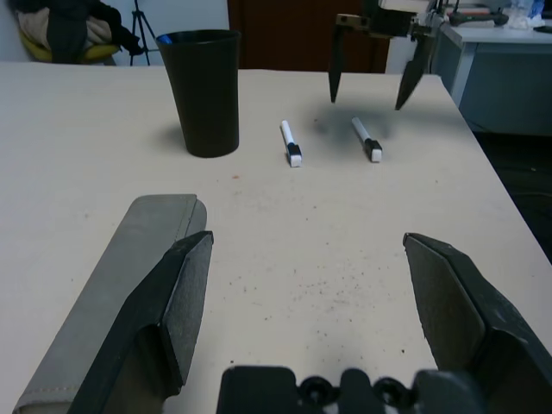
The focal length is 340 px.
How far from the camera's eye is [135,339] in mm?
71

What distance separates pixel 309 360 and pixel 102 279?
0.406ft

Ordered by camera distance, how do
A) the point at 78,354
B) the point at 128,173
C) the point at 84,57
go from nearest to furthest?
the point at 78,354, the point at 128,173, the point at 84,57

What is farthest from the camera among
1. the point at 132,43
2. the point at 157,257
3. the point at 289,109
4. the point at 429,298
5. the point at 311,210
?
the point at 132,43

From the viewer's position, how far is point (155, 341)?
77 millimetres

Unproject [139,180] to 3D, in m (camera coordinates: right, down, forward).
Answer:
(-0.136, -0.028, 0.331)

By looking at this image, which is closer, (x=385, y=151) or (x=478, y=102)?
(x=385, y=151)

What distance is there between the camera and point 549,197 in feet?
4.54

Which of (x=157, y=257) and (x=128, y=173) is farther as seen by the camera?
(x=128, y=173)

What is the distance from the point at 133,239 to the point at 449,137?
35.7cm

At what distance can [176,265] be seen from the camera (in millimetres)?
93

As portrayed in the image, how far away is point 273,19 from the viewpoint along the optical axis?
75.53 inches

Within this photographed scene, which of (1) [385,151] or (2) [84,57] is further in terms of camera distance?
(2) [84,57]

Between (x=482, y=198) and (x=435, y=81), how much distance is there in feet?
1.21

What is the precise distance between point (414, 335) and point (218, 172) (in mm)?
232

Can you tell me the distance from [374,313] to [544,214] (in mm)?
1472

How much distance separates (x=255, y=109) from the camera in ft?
1.61

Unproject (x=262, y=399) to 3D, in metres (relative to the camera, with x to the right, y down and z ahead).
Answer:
(-0.002, 0.031, 0.055)

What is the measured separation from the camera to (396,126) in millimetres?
423

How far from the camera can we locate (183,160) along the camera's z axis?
1.191 feet

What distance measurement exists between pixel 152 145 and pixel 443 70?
1.72 meters

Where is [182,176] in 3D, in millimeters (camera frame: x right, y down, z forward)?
(-94, -33, 335)

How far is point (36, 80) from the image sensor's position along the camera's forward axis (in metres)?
0.66
